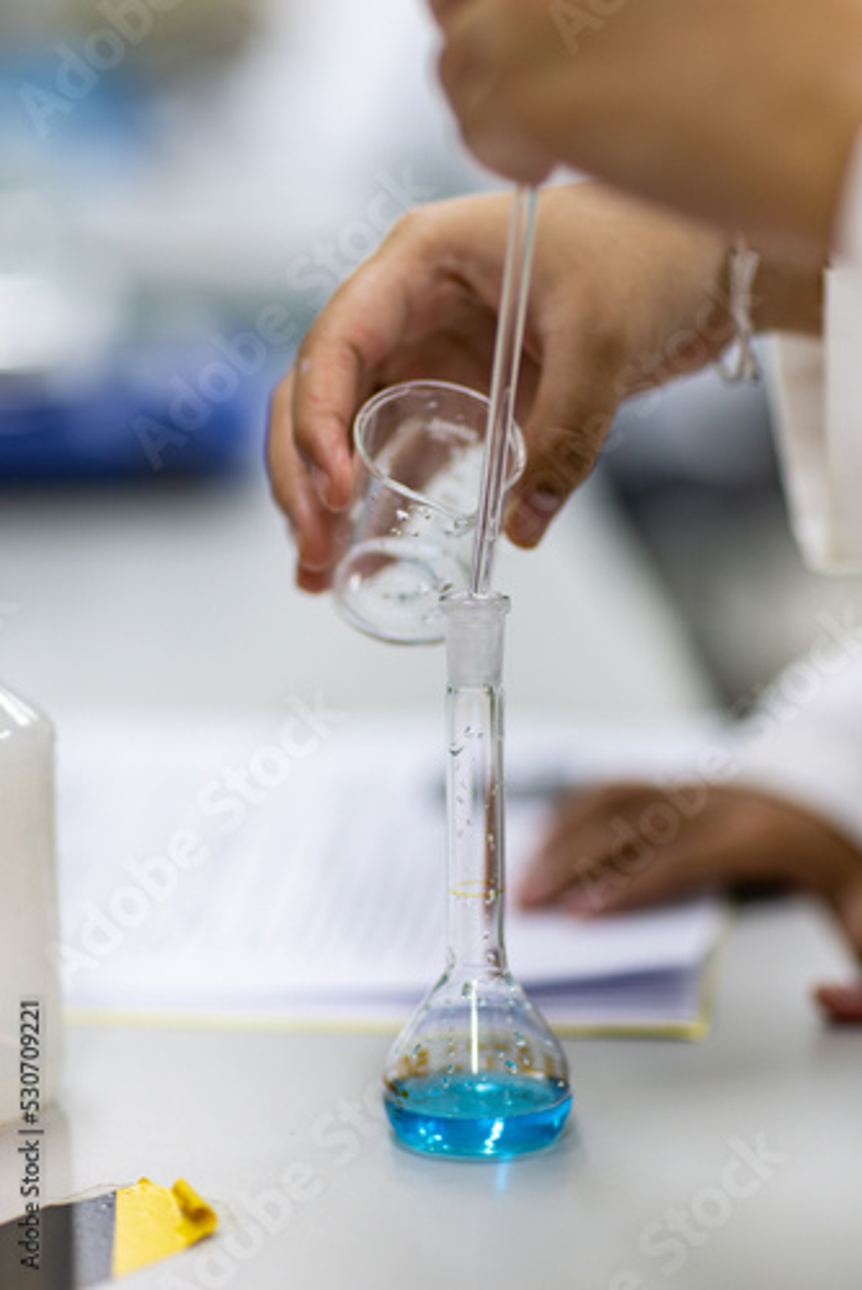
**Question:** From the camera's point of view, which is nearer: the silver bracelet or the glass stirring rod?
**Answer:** the glass stirring rod

